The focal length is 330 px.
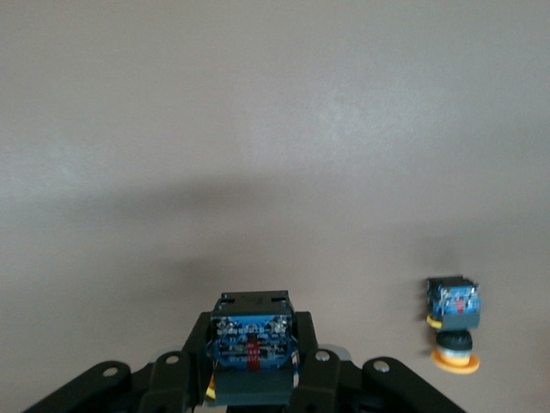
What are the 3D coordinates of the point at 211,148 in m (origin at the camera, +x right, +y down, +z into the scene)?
(-0.056, -0.051, 0.287)

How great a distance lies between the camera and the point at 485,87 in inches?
10.87

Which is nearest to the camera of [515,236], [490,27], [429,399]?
[429,399]

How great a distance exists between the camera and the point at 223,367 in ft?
0.452

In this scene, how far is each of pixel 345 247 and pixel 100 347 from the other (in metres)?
0.251

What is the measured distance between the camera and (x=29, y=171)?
0.293 m

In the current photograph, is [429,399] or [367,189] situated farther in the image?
[367,189]

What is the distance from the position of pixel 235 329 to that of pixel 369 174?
197mm

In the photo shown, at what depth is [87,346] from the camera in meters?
0.317

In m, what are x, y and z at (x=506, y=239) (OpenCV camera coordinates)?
(0.206, 0.029, 0.296)

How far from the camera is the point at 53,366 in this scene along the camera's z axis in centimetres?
32.0

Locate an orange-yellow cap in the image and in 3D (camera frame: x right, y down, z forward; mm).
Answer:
(456, 363), at (156, 135, 285)

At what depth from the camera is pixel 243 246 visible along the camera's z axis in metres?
0.300

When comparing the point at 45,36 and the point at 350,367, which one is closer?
the point at 350,367

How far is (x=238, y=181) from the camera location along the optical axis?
0.956 feet

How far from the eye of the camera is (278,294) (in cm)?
16.1

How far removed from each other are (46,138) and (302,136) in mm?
223

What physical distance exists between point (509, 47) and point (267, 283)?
285 mm
